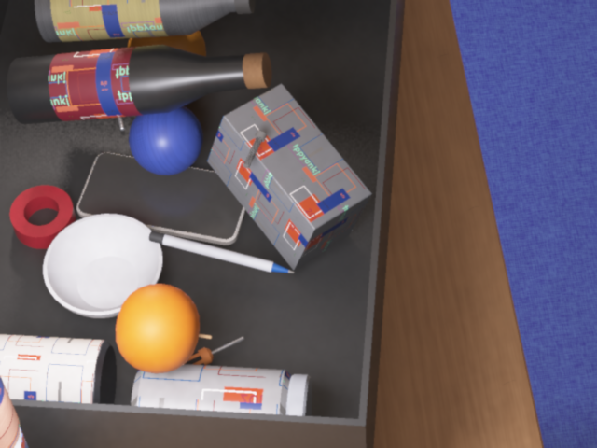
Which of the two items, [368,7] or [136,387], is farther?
[368,7]

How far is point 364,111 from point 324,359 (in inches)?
10.53

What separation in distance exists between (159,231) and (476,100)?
41.16 inches

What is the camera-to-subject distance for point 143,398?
1.29 m

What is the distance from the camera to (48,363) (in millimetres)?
1312

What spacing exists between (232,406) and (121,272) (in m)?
0.21

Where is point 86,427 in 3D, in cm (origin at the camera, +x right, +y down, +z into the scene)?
(-15.7, 15.1, 120.8)

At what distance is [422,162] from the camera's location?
149.9 cm

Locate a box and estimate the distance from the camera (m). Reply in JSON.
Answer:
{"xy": [288, 176], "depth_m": 1.375}

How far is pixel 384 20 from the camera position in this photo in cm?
159.3

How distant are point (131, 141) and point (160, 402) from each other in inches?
10.96

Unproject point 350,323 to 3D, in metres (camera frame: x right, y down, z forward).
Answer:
(0.045, 0.086, 1.405)

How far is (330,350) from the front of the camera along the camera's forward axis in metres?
1.39

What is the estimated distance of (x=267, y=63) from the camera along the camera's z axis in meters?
1.41

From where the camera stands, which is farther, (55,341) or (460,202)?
(460,202)

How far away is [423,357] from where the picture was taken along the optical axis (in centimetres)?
138.7

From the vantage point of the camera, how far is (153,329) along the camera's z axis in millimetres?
1261

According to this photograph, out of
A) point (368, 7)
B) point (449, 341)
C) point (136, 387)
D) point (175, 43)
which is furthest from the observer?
point (368, 7)

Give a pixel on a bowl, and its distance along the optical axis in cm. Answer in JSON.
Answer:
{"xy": [101, 264], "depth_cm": 144.6}
